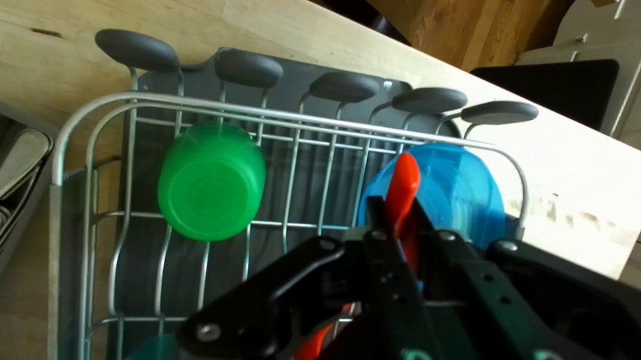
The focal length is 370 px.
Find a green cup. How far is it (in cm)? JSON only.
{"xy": [212, 173], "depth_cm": 20.9}
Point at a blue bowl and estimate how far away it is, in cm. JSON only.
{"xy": [459, 194], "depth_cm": 33.1}
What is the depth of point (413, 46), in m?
1.303
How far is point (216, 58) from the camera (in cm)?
20.2
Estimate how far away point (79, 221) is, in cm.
23.7
